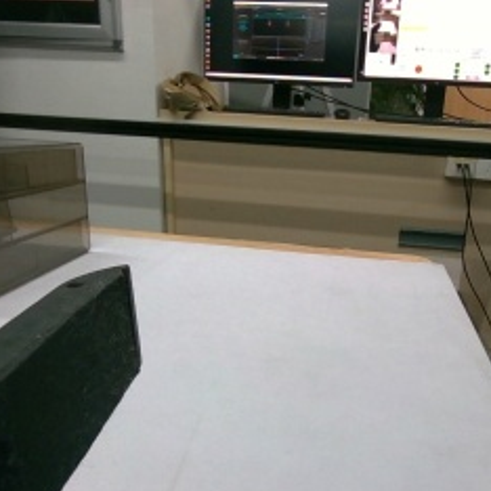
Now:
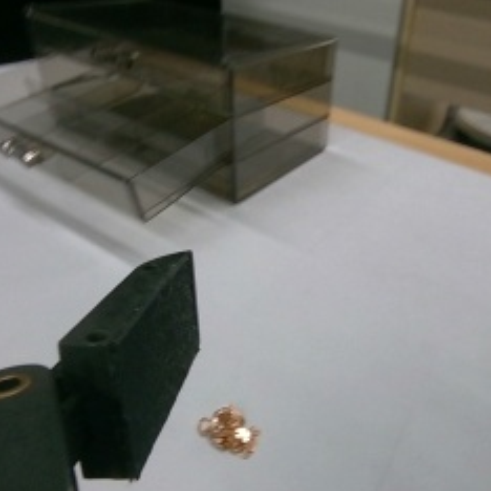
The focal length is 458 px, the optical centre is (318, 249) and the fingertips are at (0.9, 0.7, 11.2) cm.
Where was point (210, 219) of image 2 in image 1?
out of view
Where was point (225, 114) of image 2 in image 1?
out of view
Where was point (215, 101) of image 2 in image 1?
out of view
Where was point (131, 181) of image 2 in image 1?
out of view
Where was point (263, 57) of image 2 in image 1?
[0, 149]
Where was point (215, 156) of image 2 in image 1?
out of view
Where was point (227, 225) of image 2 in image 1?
out of view
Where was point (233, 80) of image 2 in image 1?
out of view
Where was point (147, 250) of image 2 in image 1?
out of view
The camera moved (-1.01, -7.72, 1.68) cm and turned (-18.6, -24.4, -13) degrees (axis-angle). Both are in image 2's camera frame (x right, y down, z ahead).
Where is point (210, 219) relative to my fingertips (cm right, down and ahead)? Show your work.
In image 1: out of view, so can't triangulate
Depth ≈ 33.4 cm
Right of the camera = (x − centre x) × depth / focal length = (210 − 318) × 33.4 / 458 = -7.9 cm
Down from the camera = (y − centre y) × depth / focal length = (219 − 249) × 33.4 / 458 = -2.2 cm
Offset = (right, down, depth) − fingertips = (-7.9, -2.2, 33.4) − (0.9, 0.7, 11.2) = (-8.8, -2.9, 22.2) cm
Between the fingers? no
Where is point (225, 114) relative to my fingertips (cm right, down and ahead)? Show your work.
In image 1: out of view, so can't triangulate
Depth ≈ 31.0 cm
Right of the camera = (x − centre x) × depth / focal length = (225 − 318) × 31.0 / 458 = -6.3 cm
Down from the camera = (y − centre y) × depth / focal length = (114 − 249) × 31.0 / 458 = -9.1 cm
Offset = (right, down, depth) − fingertips = (-6.3, -9.1, 31.0) − (0.9, 0.7, 11.2) = (-7.2, -9.8, 19.8) cm
Between the fingers? no
